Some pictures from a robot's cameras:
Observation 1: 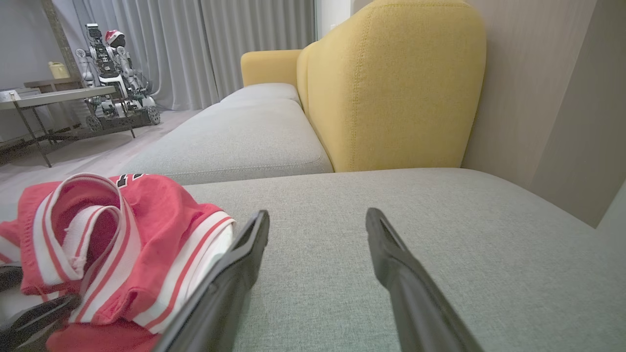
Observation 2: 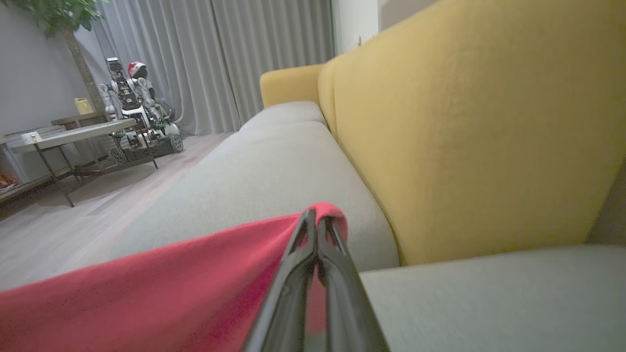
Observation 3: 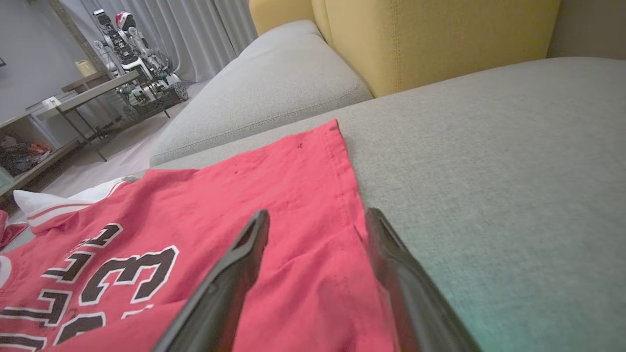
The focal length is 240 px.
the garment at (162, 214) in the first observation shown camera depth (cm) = 17.6
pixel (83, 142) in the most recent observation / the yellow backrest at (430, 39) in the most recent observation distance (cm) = 286.9
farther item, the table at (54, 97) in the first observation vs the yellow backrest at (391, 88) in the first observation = table
